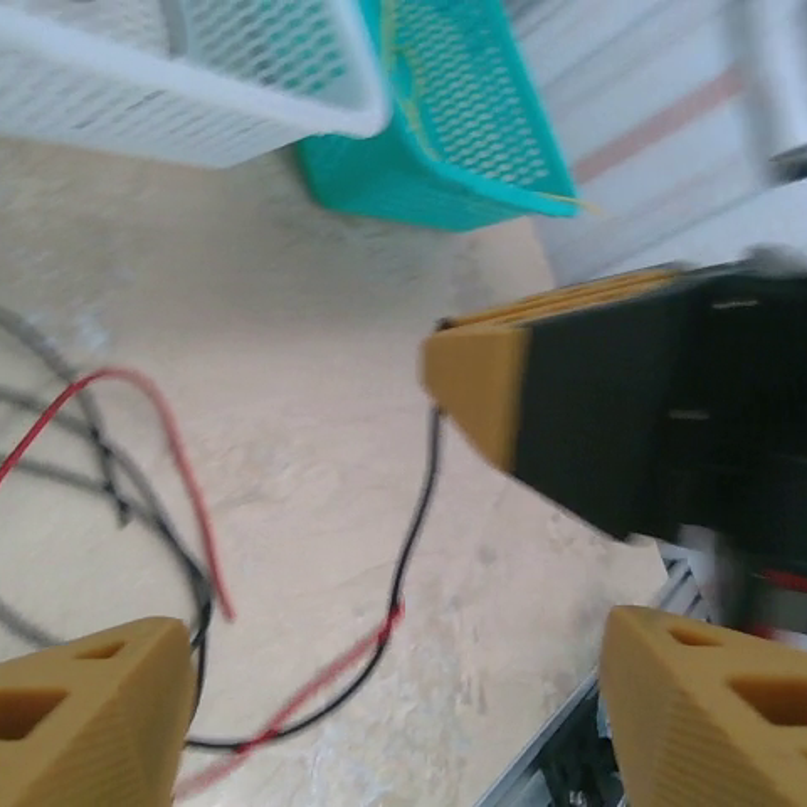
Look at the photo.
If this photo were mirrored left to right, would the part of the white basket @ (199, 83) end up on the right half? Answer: yes
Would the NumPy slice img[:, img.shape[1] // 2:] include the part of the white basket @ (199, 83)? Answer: no
